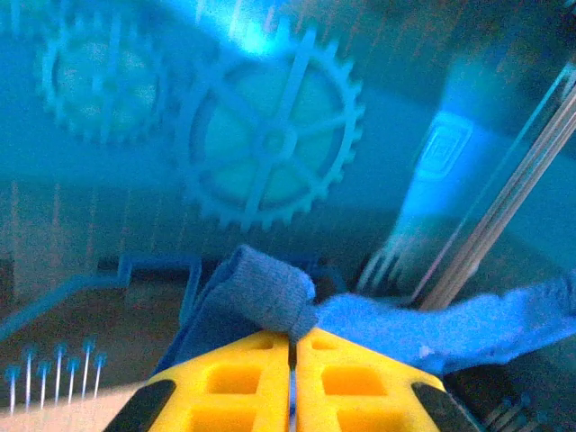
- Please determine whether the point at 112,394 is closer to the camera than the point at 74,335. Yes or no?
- No.
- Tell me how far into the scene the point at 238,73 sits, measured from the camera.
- 400 millimeters.
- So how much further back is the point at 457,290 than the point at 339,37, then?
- 458 millimeters.
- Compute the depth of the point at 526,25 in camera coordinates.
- 544 millimeters.
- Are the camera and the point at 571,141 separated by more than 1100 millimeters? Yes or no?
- No.
